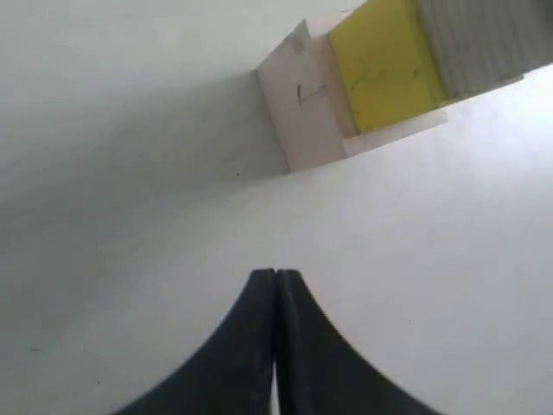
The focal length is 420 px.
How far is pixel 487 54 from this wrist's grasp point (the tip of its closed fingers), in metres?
0.121

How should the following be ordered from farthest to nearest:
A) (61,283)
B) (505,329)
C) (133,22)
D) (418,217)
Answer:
(505,329) > (418,217) > (133,22) > (61,283)

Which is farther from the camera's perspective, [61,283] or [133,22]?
[133,22]

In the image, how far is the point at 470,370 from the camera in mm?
356

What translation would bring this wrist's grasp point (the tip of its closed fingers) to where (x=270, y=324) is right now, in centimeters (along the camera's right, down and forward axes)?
(-0.3, -0.3, -2.9)

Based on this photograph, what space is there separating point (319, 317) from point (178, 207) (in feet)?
0.660

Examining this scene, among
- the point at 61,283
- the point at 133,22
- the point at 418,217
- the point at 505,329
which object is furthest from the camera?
the point at 505,329

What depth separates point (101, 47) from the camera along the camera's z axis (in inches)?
10.52

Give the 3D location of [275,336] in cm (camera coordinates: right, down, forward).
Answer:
(0.0, 3.6, 10.3)

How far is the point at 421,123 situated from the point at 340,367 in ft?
0.698

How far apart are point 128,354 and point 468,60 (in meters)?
0.242

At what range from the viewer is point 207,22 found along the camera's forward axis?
0.294 m

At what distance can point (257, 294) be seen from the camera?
99 mm

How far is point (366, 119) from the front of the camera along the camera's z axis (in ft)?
0.755

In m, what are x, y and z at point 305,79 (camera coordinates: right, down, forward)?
(0.018, -0.064, 0.250)

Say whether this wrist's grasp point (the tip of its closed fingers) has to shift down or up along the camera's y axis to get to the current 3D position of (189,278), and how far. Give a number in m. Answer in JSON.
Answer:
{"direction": "down", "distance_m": 0.027}

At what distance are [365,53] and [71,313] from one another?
219 millimetres

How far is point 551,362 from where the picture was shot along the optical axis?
39.2cm

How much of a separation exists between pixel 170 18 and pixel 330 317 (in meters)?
0.237

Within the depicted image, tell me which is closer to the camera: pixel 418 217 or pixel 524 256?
pixel 418 217

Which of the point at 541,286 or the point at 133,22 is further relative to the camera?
the point at 541,286

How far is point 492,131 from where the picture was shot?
0.387 m

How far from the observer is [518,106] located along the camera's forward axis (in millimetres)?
402

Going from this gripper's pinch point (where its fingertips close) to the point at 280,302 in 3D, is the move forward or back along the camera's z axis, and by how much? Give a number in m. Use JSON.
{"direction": "back", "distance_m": 0.021}

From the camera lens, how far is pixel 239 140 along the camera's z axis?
29.7cm

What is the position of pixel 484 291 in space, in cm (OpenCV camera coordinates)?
(18.0, 8.9, 36.9)

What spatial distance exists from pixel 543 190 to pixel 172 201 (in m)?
0.346
